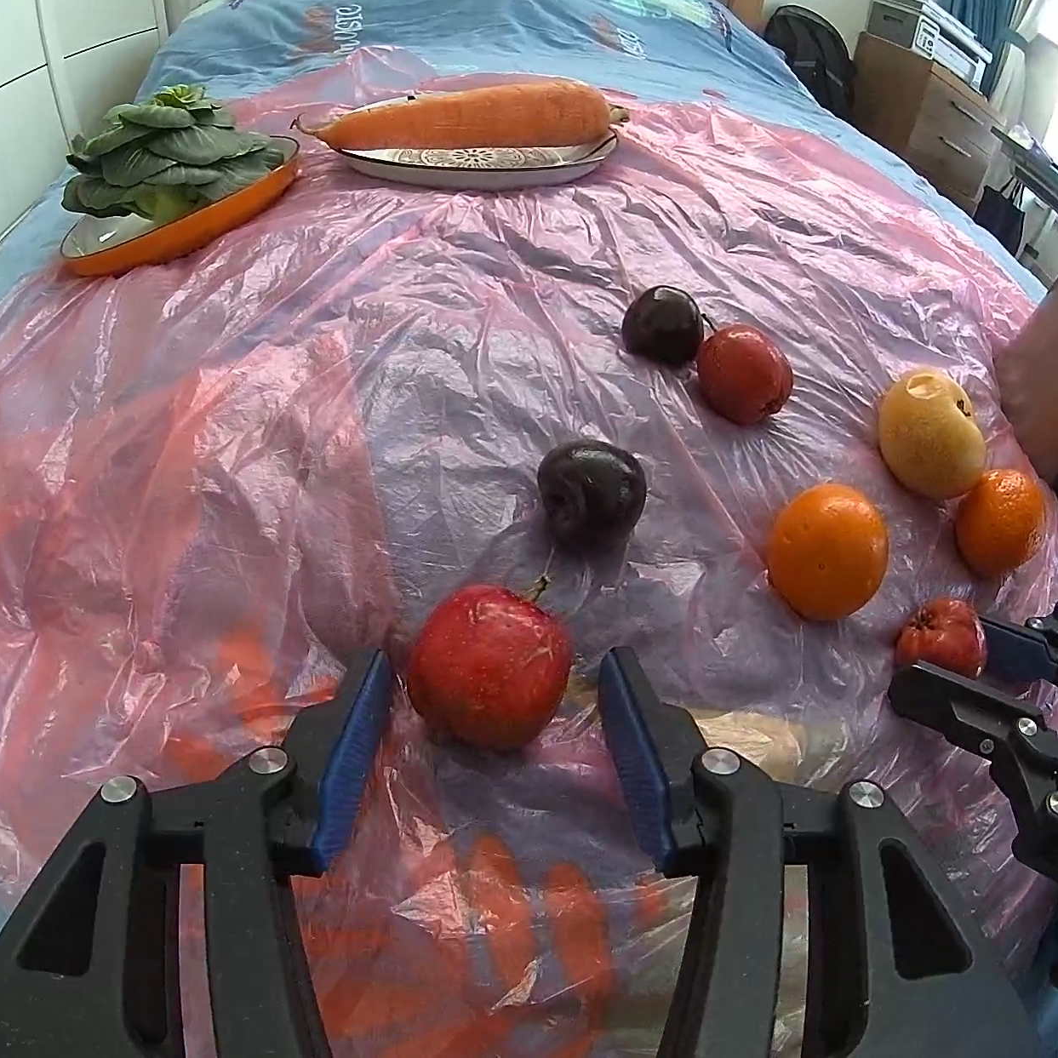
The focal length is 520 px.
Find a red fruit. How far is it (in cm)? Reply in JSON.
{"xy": [489, 667], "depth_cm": 9.7}
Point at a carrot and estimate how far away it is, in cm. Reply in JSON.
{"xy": [518, 114], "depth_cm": 24.4}
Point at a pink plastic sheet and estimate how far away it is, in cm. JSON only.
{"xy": [220, 471], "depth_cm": 12.7}
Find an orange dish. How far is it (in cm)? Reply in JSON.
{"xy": [106, 237], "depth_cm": 22.3}
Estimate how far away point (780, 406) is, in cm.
15.0
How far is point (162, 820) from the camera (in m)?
0.06
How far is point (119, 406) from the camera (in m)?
0.14
